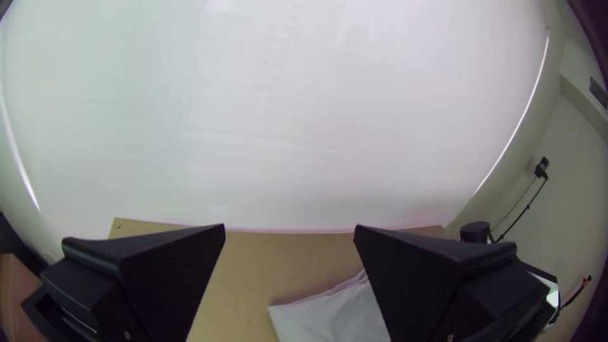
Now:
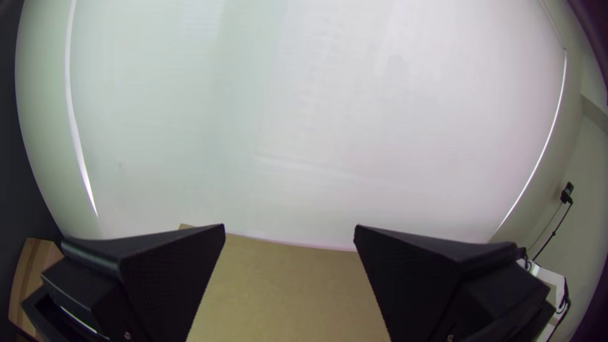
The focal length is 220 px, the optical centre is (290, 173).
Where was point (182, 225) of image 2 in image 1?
[118, 220]
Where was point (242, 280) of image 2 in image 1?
hidden
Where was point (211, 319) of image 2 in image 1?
hidden
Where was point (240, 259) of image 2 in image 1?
hidden
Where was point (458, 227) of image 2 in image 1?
[428, 200]
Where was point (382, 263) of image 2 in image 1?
on the gripper
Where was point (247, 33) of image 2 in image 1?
out of view
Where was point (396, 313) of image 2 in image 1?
on the gripper
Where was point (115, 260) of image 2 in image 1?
on the gripper
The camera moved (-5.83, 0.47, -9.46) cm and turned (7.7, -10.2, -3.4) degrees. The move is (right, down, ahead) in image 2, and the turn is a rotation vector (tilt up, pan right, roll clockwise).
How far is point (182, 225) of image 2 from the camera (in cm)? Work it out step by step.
Match in image 1: (118, 220)
Lens distortion: too large to triangulate
Depth by eye: about 57.5 cm
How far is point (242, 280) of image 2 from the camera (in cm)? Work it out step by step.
Match in image 1: hidden, so can't triangulate
Depth by eye: about 48.5 cm
